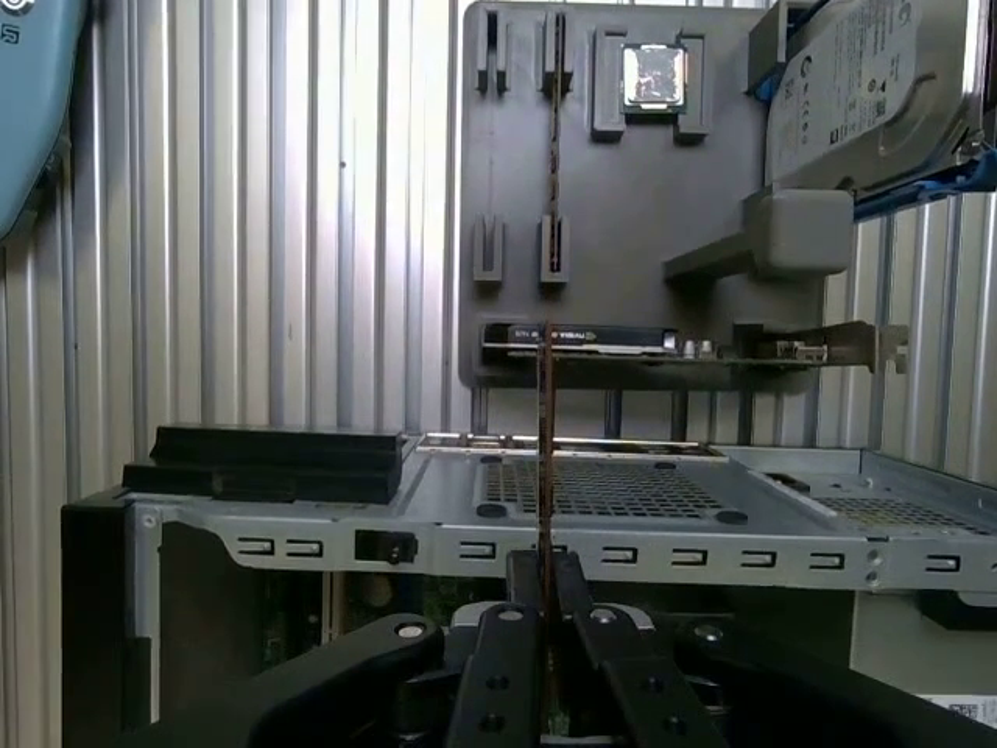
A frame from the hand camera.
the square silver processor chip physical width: 1.3 inches
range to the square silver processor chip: 12.9 inches
